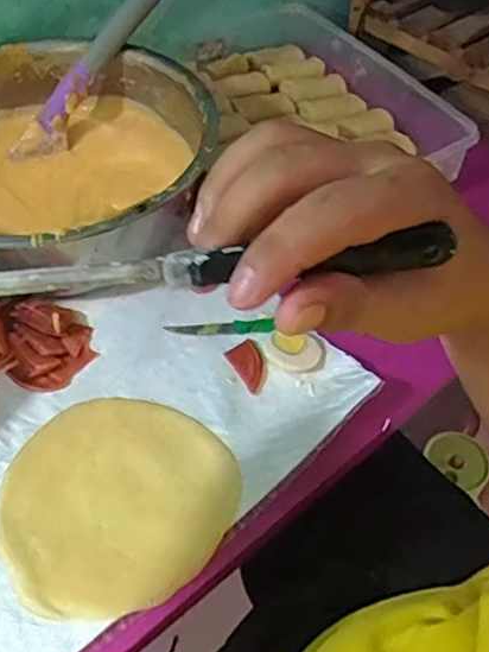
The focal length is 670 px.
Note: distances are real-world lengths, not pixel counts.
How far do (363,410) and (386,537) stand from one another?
103mm

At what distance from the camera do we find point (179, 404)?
56.1 cm

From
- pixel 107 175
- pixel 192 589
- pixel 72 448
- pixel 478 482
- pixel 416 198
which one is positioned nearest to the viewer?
pixel 416 198

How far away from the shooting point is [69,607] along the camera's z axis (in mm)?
459

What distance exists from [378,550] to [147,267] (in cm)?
38.1

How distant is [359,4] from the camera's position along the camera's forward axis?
934mm

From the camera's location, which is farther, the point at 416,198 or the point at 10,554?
the point at 10,554

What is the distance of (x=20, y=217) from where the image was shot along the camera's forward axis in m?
0.624

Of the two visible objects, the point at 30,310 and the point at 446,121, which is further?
the point at 446,121

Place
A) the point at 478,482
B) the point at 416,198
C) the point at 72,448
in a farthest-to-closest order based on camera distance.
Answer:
1. the point at 478,482
2. the point at 72,448
3. the point at 416,198

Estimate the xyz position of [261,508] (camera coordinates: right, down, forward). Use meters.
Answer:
(0.013, 0.134, 0.499)

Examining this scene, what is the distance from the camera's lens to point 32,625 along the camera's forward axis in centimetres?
45.2

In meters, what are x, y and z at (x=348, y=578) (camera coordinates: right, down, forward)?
(0.077, 0.187, 0.508)

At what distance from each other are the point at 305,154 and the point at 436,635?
251mm

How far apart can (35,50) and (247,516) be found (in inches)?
20.54

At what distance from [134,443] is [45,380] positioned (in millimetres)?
100

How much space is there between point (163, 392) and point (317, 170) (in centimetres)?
36.0

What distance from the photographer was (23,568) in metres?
0.472

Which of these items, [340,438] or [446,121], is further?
[446,121]

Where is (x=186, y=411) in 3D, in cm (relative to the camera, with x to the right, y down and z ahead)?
(-4.8, 7.0, 55.8)

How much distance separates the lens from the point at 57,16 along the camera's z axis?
713 millimetres

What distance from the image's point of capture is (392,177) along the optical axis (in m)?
0.229

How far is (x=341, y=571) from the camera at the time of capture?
513 mm
